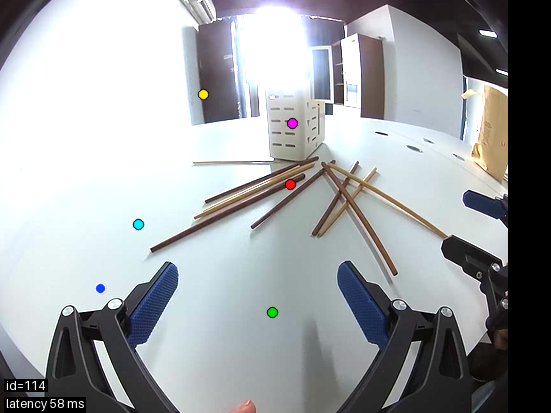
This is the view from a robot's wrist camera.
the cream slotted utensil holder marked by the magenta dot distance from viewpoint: 329 mm
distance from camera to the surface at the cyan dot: 239 mm
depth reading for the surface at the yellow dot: 2041 mm
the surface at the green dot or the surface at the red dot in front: the surface at the green dot
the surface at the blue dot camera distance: 145 mm
